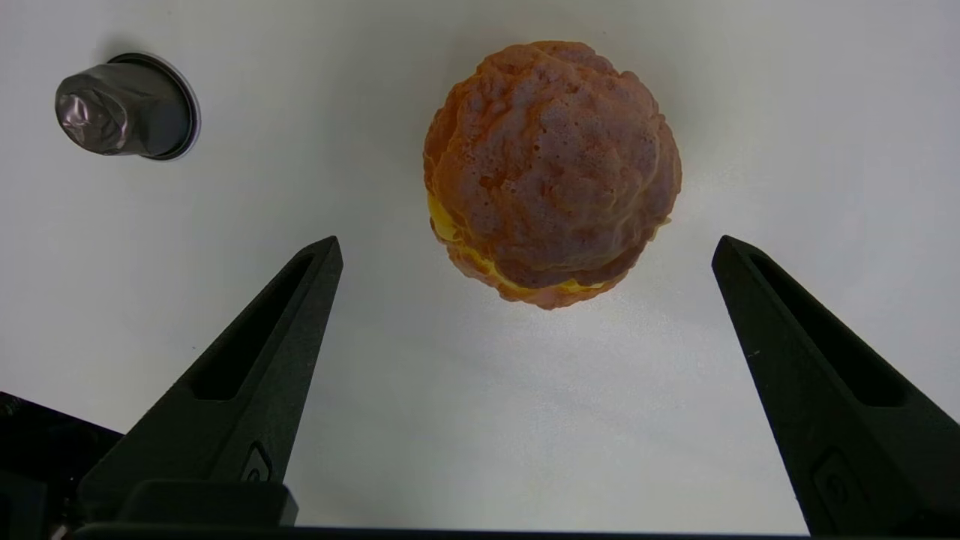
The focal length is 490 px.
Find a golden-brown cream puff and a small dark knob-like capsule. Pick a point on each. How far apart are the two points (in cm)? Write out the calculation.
Golden-brown cream puff: at (551, 169), depth ≈ 11.1 cm
Small dark knob-like capsule: at (126, 106), depth ≈ 14.6 cm
Gap in the image plane ≈ 12.7 cm
Depth gap = 14.6 − 11.1 = 3.5 cm
Distance = √(gap in the image plane² + depth gap²) = √(12.7² + 3.5²) = 13.2 cm
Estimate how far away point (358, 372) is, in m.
0.209
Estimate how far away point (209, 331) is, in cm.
20.6
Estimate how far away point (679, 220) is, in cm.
17.4
